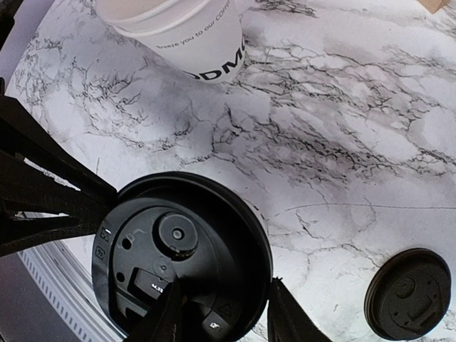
Are the robot's fingers to the left of the black lid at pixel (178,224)? Format: JSON -> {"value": false}
To reach where the lidless white cup sits, must the black lid move closer to the camera or farther from the camera? Format: JSON -> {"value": "farther"}
Which way, up or down in the image, would the lidless white cup have to slide to end up at the black lid? Format: JSON -> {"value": "down"}
Determine whether the lidless white cup lies to the left or right of the gripper fingers in image coordinates. Format: JSON -> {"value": "left"}
